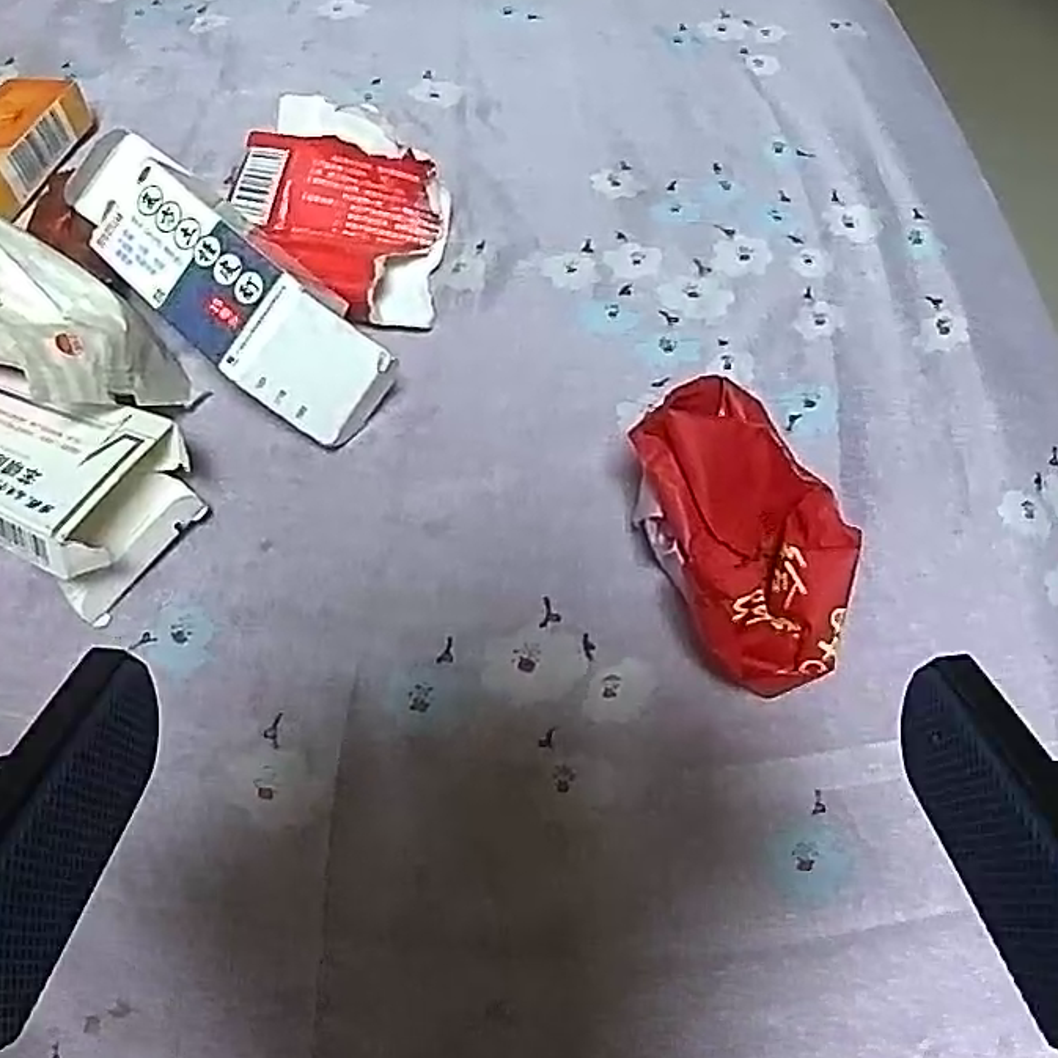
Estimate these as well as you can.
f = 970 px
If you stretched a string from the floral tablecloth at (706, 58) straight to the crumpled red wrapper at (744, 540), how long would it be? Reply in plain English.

Taking depth into account, the floral tablecloth and the crumpled red wrapper are 28.7 centimetres apart.

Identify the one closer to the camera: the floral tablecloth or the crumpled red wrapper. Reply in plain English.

In this photo, of the floral tablecloth and the crumpled red wrapper, the one closer to the camera is the crumpled red wrapper.

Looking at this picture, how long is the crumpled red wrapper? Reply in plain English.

The longest side of the crumpled red wrapper is approximately 8.5 centimetres.

